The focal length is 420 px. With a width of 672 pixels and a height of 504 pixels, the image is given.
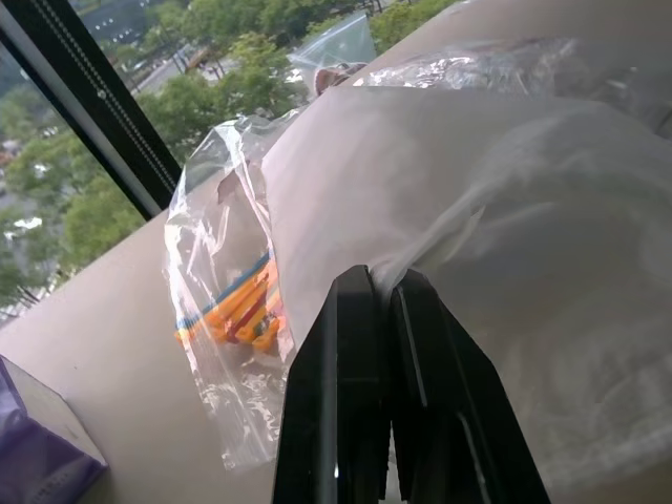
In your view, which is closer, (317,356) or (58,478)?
(317,356)

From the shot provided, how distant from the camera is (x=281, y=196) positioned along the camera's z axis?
0.151 m

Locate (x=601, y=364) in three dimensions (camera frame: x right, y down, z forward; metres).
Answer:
(0.058, 0.024, 0.091)

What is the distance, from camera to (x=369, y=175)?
0.125 metres

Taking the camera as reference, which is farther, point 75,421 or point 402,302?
point 75,421

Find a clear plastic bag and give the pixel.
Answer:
(226, 306)

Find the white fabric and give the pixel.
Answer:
(473,200)

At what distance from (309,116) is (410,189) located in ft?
0.236

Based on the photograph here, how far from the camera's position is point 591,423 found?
88 mm

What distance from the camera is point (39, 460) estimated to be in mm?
184

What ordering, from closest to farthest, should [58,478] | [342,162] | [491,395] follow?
[491,395]
[342,162]
[58,478]

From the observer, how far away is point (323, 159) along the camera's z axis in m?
0.142

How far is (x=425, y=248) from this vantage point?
9.0 cm

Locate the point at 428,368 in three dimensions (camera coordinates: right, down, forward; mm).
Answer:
(14, 17, 64)

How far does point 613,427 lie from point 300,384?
7.0 centimetres

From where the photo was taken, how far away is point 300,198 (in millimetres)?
140

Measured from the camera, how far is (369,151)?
131 millimetres

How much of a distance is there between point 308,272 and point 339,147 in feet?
0.154
